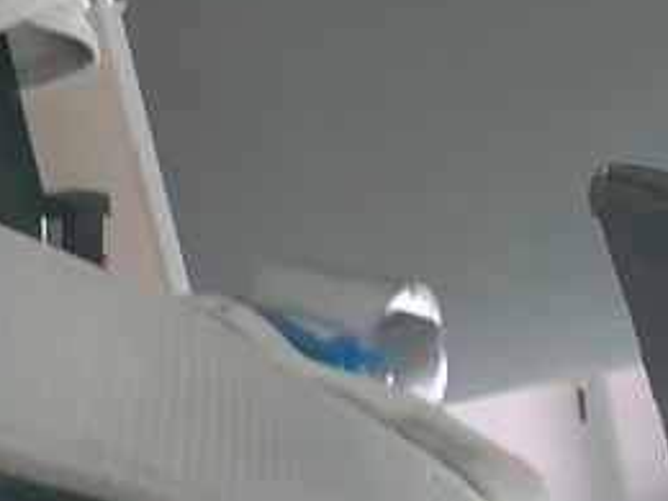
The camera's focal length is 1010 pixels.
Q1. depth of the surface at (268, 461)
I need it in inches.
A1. 2.8 inches

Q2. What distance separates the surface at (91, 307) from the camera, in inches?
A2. 2.8 inches

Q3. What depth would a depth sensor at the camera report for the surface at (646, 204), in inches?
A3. 3.8 inches

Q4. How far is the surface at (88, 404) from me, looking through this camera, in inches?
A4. 2.7 inches

